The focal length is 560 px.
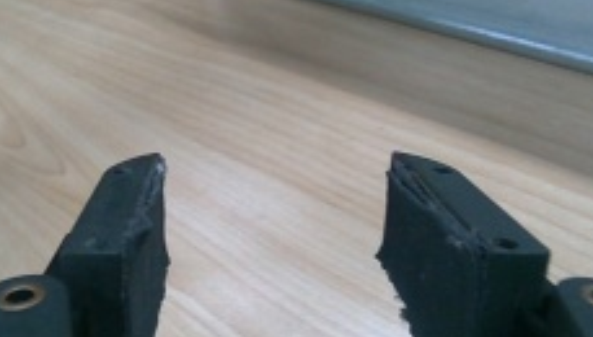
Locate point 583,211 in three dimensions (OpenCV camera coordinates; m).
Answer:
(0.105, 0.016, 0.222)

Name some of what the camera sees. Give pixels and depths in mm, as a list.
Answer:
- wooden table [68,115]: 306 mm

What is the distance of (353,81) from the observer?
291 mm

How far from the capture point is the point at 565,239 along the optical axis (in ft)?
0.706

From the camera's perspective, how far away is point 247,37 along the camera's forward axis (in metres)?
0.331

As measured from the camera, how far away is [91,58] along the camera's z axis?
34.2 centimetres

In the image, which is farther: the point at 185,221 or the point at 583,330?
the point at 185,221

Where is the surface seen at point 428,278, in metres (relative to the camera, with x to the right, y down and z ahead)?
(0.020, 0.017, 0.089)

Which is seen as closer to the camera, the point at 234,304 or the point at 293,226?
the point at 234,304

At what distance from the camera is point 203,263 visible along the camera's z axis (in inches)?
8.96

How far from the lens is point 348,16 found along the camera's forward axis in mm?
330

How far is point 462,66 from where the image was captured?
28.7 cm

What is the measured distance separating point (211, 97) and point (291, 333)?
143 millimetres

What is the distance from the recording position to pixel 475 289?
76 mm

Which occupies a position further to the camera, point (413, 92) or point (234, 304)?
point (413, 92)

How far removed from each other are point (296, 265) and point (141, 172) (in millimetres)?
137

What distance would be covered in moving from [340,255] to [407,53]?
5.00 inches

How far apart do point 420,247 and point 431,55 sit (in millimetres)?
221
